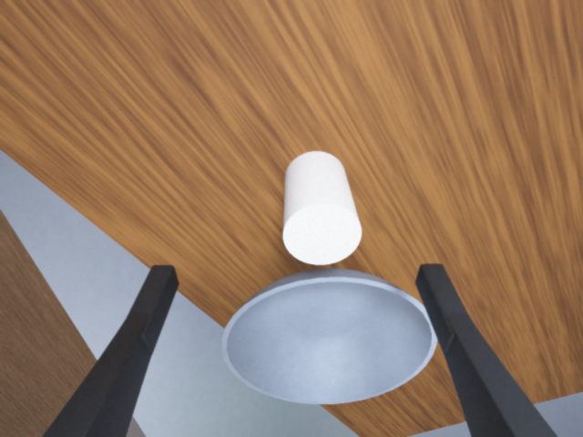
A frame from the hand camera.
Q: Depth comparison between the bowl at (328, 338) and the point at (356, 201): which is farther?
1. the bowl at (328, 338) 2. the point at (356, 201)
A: 1.
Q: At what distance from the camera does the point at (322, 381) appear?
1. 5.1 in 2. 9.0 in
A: 2.
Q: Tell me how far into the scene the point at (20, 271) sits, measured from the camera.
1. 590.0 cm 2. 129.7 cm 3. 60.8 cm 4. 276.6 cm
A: 2.
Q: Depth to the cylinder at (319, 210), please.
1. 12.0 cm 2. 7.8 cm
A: 1.
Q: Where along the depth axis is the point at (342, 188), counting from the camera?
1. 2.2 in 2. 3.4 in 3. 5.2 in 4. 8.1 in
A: 3.
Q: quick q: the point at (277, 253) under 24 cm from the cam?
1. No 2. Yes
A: 2.
